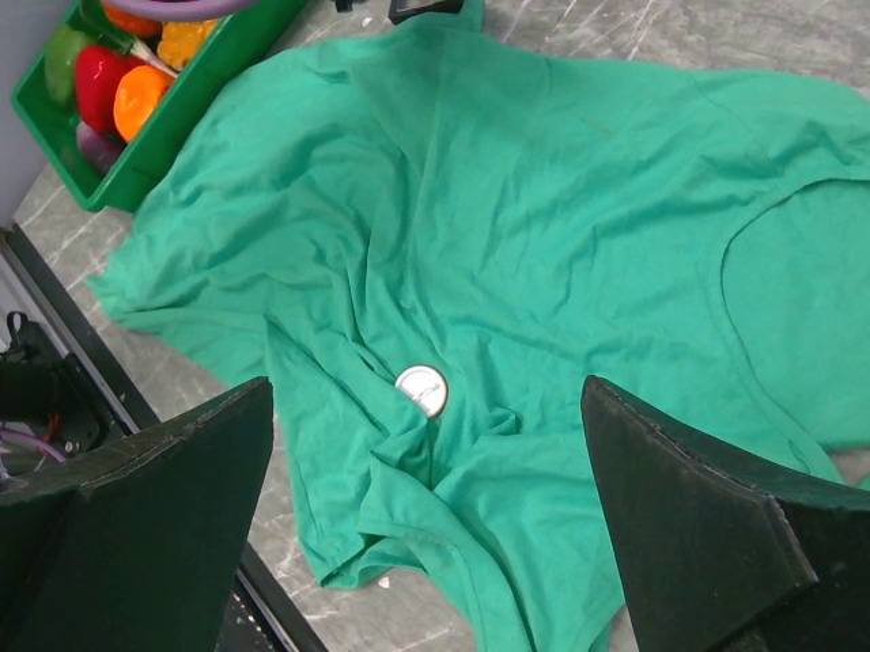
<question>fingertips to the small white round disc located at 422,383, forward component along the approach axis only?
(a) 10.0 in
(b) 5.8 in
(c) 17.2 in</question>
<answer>b</answer>
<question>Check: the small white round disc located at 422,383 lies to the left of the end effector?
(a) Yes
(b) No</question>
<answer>a</answer>
